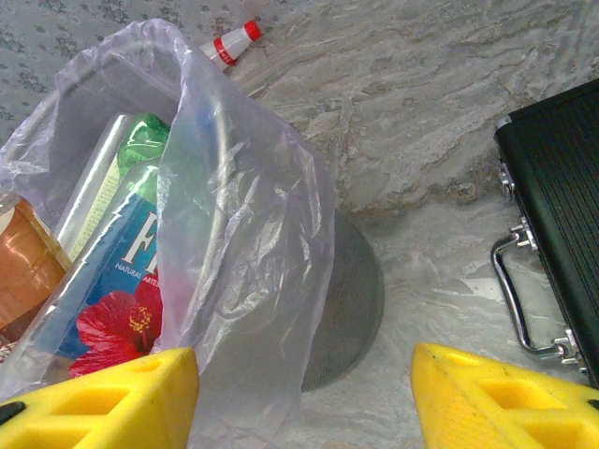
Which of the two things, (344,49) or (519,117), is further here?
(344,49)

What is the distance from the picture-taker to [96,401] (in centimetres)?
7.2

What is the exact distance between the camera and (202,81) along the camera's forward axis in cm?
15.6

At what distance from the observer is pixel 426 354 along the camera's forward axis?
8.4 cm

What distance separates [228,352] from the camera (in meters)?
0.13

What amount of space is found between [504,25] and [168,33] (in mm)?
390

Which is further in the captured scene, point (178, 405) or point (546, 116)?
point (546, 116)

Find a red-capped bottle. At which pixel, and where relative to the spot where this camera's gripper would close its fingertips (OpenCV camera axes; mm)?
(231, 42), offset (-123, -357, 547)

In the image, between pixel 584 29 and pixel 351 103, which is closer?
pixel 584 29

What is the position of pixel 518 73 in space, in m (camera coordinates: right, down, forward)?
(0.230, -0.161, 0.383)

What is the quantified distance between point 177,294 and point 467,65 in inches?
16.65

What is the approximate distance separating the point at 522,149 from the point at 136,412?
331mm

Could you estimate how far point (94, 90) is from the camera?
10.24 inches

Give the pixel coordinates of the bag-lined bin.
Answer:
(361, 299)

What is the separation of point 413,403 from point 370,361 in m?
0.06

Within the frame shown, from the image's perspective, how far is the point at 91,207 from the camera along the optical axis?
24.7 cm

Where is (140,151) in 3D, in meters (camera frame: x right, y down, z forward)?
(-0.103, -0.048, 0.234)

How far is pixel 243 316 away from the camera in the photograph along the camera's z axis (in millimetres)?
132

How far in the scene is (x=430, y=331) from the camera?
1.162 ft
